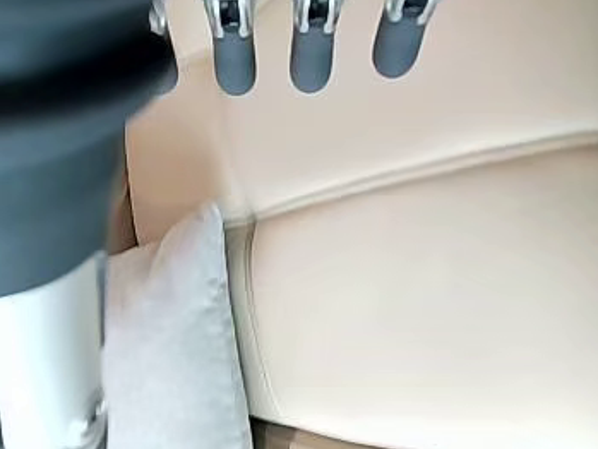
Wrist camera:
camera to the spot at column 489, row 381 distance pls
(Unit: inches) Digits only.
15.0

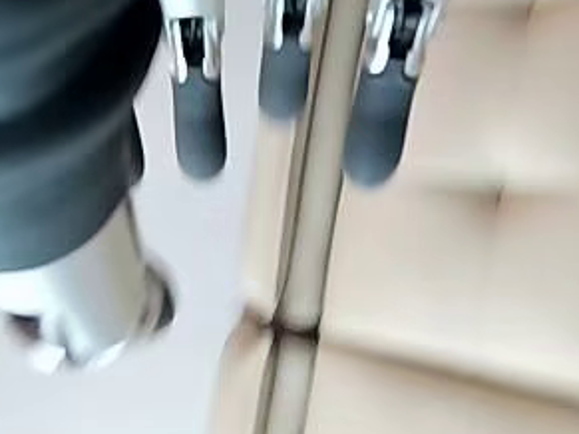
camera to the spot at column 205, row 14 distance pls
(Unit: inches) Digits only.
5.4

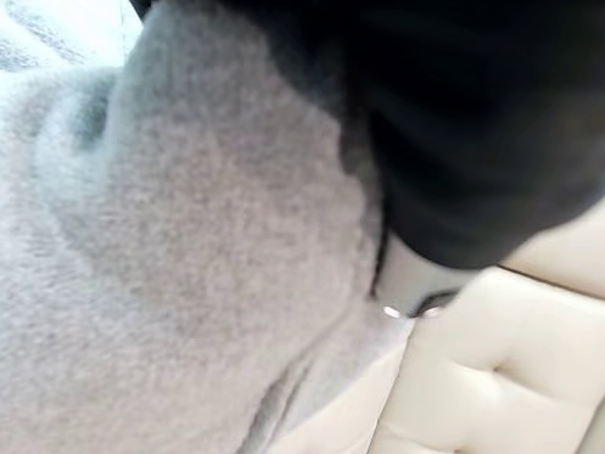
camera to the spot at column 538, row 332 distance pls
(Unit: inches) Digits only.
30.7

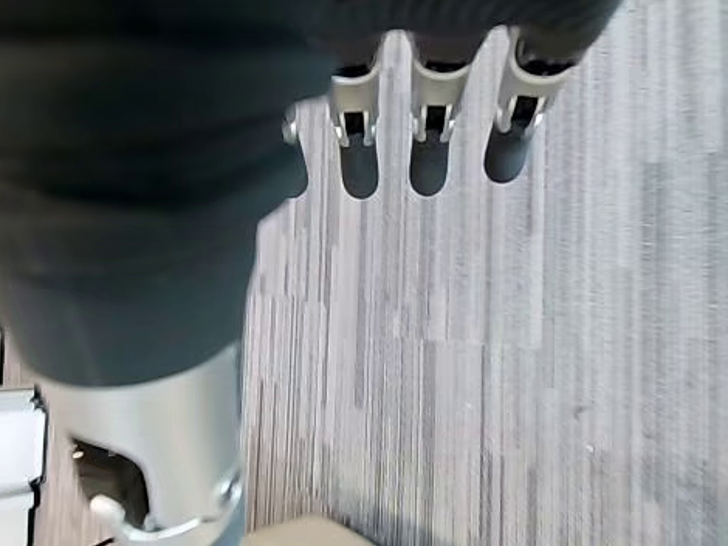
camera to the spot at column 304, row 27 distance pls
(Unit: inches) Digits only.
2.3

